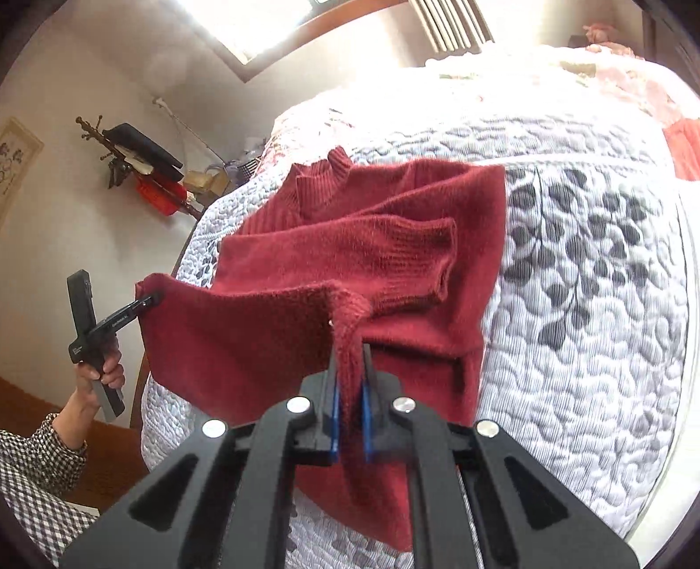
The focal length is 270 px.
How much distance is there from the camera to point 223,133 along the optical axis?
2.05m

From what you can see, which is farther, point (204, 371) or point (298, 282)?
point (298, 282)

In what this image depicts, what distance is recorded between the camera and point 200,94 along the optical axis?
1619 millimetres

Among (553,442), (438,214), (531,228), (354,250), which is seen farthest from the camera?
(354,250)

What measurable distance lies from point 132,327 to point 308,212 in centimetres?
230.8

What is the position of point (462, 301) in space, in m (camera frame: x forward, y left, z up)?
(0.211, -0.093, -0.014)

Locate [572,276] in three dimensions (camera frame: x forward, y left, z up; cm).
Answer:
(17.0, -18.5, 0.7)

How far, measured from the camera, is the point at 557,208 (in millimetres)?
179

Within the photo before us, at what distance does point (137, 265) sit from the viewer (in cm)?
179.6

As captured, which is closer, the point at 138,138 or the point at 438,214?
the point at 438,214

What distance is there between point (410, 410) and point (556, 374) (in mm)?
171

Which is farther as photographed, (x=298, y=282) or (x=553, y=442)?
(x=298, y=282)

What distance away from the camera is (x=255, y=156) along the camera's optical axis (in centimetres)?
202.3

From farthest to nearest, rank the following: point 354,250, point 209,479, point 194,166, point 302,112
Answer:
point 194,166 → point 302,112 → point 354,250 → point 209,479

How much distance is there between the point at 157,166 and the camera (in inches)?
59.13

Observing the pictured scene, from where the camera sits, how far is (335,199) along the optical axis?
0.34m

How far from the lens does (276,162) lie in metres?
1.08

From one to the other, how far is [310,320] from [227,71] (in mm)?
2302

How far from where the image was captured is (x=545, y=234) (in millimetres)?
185

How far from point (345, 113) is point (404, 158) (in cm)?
88.3

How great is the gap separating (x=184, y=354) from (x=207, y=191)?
2.44 metres

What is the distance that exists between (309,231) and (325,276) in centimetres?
7.3

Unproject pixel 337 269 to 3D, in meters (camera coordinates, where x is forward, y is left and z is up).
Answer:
(0.297, 0.014, 0.017)
